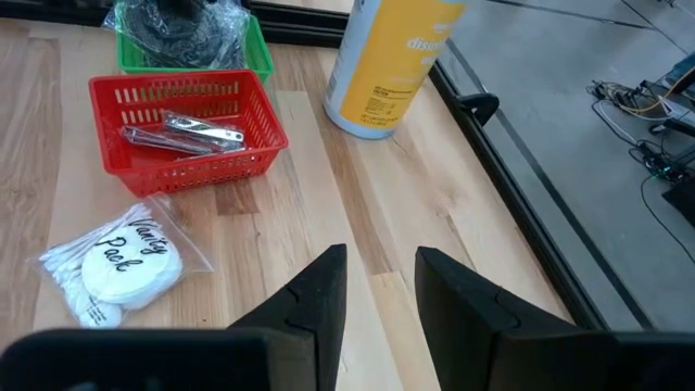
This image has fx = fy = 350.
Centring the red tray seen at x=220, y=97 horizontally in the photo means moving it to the right.
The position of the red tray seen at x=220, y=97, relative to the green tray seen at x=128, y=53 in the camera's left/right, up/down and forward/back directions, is 87 millimeters to the right, 38 millimeters down and 27 millimeters forward.
